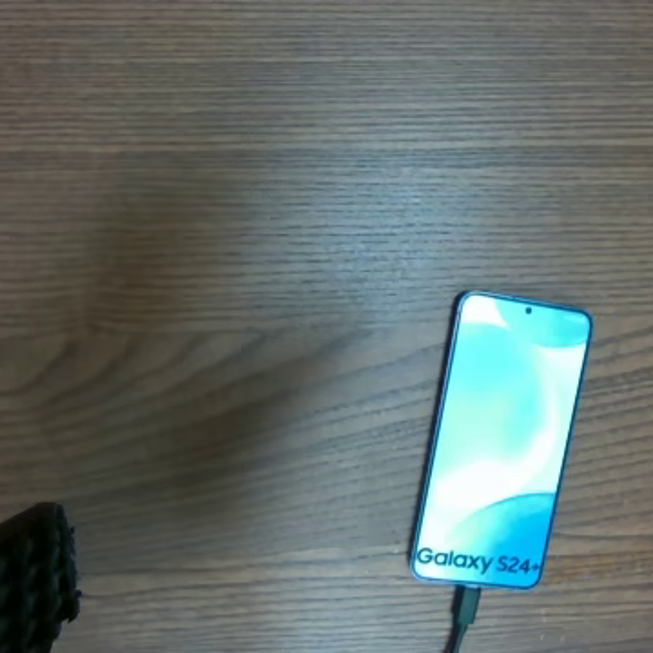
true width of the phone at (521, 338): 7.4 centimeters.
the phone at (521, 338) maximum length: 15.8 centimeters.
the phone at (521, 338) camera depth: 31.0 centimeters.
